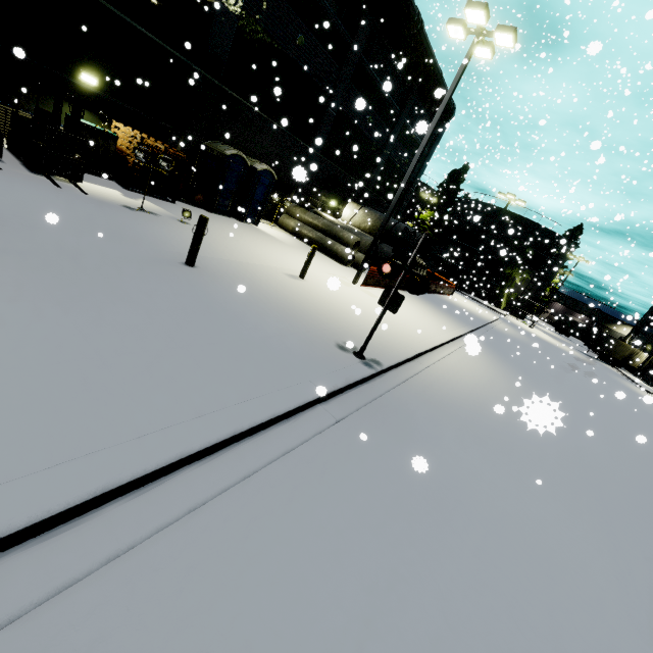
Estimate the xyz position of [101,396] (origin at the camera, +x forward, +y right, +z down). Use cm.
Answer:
(319, -220, 68)

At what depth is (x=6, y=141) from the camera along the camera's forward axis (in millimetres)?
9852

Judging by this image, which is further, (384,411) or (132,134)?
(132,134)

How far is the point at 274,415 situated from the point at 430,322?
1145 centimetres

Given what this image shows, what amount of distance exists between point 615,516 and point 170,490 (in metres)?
8.18

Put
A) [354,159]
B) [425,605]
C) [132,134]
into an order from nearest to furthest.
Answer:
[425,605] < [132,134] < [354,159]

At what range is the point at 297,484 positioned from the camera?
12.0 ft

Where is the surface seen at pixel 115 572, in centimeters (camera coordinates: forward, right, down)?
(227, -147, 171)

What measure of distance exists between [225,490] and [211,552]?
21.9 inches

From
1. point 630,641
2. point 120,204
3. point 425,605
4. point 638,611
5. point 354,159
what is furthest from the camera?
point 354,159

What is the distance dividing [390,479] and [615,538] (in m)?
4.62

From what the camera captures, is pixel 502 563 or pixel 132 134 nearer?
pixel 502 563

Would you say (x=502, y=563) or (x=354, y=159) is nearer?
(x=502, y=563)

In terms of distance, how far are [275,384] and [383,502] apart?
207cm

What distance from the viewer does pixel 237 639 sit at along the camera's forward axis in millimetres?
2246

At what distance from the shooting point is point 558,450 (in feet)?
26.9

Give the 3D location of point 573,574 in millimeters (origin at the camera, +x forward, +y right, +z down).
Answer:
(4355, 3301, 3314)

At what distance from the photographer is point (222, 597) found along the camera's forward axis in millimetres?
2426

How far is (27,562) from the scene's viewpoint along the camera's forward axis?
2.06 metres

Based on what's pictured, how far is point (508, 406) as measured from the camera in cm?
957

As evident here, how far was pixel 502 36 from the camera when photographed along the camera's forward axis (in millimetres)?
10820

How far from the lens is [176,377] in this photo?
3.93 m

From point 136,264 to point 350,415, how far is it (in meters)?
4.91
